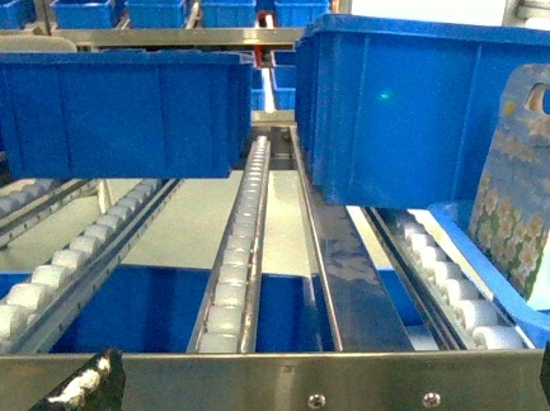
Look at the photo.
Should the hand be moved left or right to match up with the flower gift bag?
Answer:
Easy: right.
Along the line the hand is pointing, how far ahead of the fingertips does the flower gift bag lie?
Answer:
Roughly 0.218m ahead of the tips.
